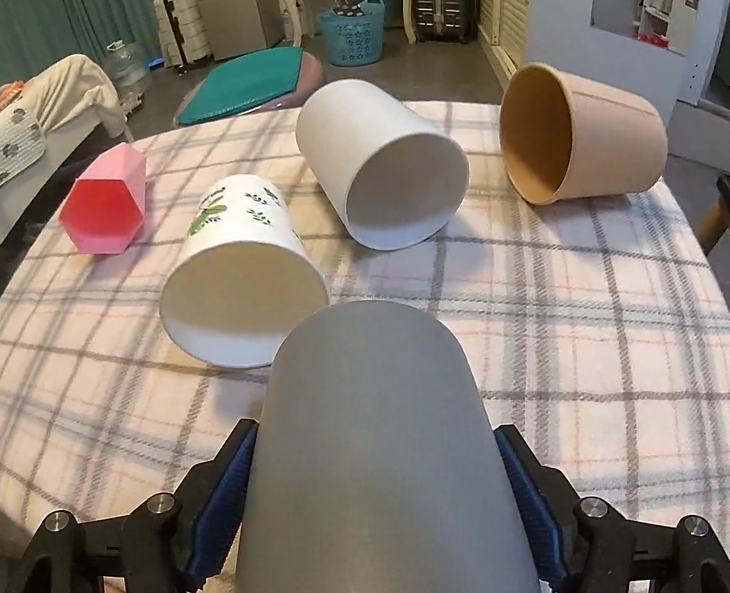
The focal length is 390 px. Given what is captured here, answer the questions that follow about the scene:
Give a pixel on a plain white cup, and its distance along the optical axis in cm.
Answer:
[382, 167], 18.2 cm

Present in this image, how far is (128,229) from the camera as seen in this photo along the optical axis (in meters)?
0.244

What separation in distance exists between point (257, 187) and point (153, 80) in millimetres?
3161

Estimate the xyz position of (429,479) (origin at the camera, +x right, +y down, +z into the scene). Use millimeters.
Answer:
(12, 35, 68)

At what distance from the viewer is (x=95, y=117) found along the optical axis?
1203 millimetres

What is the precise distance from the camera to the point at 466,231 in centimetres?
21.8

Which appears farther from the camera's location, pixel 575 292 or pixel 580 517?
pixel 575 292

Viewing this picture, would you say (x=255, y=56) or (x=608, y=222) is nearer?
(x=608, y=222)

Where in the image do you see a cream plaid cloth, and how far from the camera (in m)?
(568, 343), 0.167 m

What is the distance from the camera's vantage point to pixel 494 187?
241 millimetres

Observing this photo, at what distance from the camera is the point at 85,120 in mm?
1145

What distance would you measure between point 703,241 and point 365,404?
590mm

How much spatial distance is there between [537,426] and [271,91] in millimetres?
543

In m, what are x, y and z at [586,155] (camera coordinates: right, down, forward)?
(0.115, -0.077, 0.171)

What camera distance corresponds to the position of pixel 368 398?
84 millimetres

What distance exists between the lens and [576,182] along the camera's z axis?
0.605ft

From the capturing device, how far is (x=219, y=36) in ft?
6.656

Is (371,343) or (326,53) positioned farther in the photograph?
(326,53)

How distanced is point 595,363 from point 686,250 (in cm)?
12.8

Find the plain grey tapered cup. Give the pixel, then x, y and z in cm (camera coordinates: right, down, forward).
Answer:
[379,482], at (0.3, 3.5, 6.7)

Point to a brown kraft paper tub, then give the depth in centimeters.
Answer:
[583, 136], 16.5 centimeters
